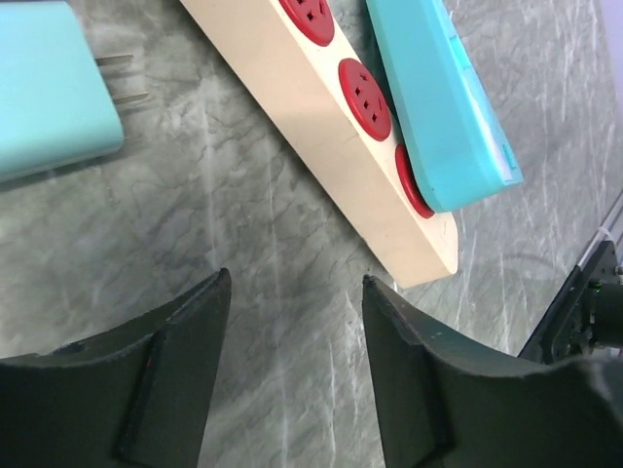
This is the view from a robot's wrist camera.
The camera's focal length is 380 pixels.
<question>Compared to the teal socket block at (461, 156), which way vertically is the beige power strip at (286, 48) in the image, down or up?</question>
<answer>up</answer>
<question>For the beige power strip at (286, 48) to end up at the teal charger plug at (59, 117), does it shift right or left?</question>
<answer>left</answer>
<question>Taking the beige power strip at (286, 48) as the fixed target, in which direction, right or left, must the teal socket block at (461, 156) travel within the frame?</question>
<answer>left</answer>
